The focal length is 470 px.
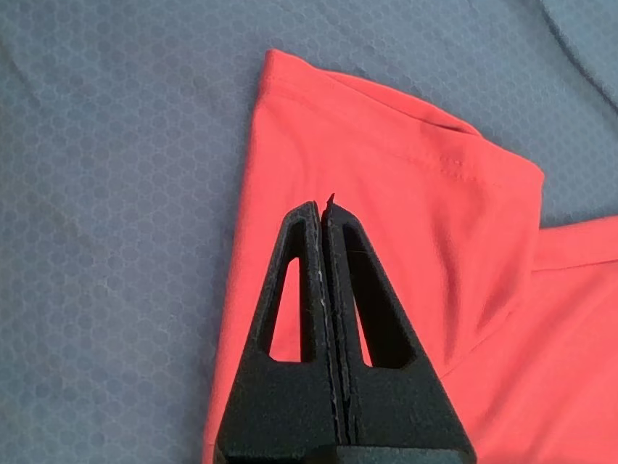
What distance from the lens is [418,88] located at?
0.257 m

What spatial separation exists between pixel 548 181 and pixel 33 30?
0.279 metres

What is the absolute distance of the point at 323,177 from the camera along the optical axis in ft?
0.741

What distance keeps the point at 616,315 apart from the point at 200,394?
0.234 m

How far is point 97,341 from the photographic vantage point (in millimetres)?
196

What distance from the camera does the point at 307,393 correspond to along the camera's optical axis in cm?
7.9

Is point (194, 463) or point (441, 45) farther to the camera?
point (441, 45)

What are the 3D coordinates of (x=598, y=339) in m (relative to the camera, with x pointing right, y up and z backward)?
(0.159, -0.059, -0.269)

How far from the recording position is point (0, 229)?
0.662ft

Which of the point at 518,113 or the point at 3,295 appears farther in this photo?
the point at 518,113

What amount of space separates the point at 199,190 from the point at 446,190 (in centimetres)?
12.2

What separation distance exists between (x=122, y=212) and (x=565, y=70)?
262 millimetres

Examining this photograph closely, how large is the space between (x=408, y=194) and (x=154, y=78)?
13.4 centimetres

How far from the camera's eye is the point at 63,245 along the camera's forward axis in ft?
0.655

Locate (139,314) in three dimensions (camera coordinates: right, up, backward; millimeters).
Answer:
(-73, -36, -200)

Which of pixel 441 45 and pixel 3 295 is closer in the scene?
pixel 3 295

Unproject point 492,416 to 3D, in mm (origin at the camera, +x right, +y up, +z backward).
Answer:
(91, -92, -241)

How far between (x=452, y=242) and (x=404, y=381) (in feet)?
0.546

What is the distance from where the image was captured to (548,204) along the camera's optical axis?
27.6cm

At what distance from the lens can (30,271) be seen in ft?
0.649

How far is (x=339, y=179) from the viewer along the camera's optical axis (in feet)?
0.751
